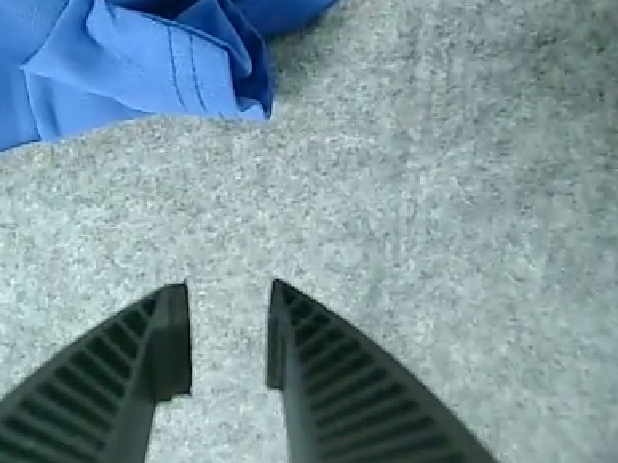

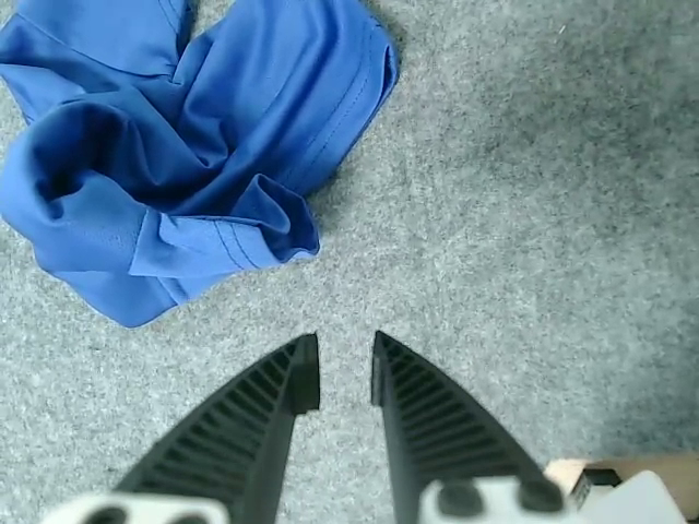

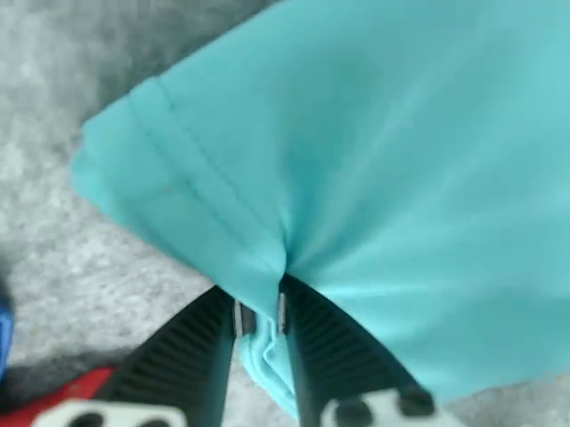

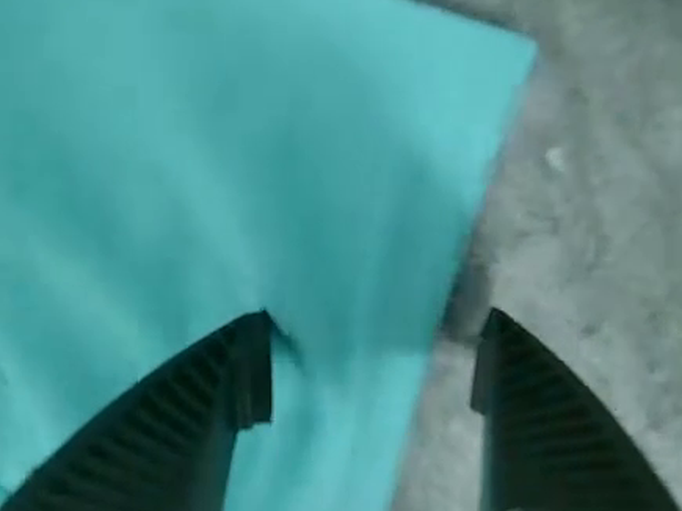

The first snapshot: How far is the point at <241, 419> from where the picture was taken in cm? About 28.2 cm
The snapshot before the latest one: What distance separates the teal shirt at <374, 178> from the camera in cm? About 9.8 cm
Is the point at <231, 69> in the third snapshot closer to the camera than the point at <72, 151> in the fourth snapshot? Yes
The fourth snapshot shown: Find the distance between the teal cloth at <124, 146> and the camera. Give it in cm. About 11.4 cm
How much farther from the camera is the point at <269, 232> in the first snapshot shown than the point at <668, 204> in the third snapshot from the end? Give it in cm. 5.8 cm
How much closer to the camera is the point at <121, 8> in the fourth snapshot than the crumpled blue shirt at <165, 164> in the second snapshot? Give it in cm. 13.6 cm
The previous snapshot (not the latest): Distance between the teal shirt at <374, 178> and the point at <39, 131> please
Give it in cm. About 7.5 cm
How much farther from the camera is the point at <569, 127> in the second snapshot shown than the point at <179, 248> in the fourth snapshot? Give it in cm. 10.2 cm
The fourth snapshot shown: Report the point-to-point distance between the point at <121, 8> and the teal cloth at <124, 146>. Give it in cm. About 2.2 cm
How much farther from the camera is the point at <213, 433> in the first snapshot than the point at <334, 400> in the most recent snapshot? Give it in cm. 15.4 cm
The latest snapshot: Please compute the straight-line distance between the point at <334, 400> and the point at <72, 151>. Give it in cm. About 6.4 cm
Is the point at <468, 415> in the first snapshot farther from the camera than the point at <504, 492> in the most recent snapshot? Yes
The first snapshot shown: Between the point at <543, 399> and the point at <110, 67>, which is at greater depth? The point at <543, 399>
